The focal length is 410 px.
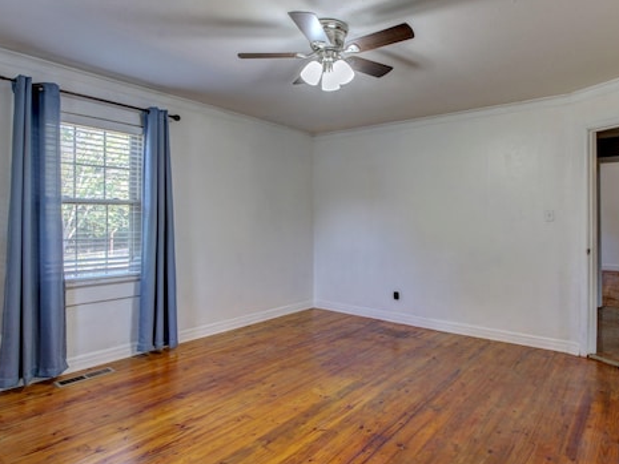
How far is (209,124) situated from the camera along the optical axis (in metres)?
4.40

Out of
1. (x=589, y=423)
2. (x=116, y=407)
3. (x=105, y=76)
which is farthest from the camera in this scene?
(x=105, y=76)

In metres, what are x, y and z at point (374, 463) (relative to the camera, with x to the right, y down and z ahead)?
(0.34, 1.19, 2.11)

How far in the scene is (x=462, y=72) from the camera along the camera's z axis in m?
3.09

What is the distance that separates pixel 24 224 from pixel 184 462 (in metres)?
2.04

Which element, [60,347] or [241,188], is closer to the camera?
[60,347]

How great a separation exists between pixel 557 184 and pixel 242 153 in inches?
131

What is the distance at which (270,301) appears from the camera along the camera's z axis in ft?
16.8

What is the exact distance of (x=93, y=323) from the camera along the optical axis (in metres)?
3.62

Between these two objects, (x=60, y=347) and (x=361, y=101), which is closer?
(x=60, y=347)

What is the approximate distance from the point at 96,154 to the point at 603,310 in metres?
6.30

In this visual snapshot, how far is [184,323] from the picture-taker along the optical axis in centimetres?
426

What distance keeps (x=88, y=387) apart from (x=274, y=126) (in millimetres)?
3340

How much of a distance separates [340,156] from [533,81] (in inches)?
103

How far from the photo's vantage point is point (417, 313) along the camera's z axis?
468 centimetres

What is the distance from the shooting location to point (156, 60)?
3.12m

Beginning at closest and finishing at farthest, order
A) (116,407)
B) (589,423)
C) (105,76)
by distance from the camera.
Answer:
1. (589,423)
2. (116,407)
3. (105,76)

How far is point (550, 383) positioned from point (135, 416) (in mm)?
2935

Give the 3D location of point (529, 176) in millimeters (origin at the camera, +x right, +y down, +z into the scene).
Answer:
(2180, -555, 3849)

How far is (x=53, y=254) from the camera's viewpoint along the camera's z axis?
3.21 meters

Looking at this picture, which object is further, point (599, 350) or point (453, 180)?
point (453, 180)

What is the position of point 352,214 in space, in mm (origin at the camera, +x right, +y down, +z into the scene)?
(571, -232, 5299)

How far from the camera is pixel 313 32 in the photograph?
2.10 meters
